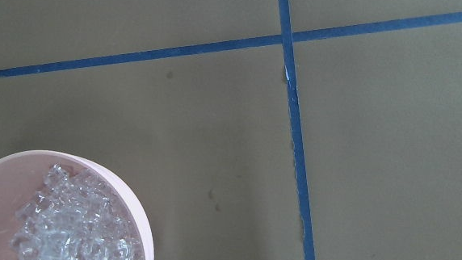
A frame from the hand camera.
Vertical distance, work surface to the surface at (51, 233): 1.9 inches
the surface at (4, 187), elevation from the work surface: 2.6 inches
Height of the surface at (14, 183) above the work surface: 2.3 inches
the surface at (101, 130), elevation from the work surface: 0.0 inches
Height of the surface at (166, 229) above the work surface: 0.0 inches
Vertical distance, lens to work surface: 15.6 inches
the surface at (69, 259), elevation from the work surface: 2.0 inches
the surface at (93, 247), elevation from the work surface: 2.0 inches
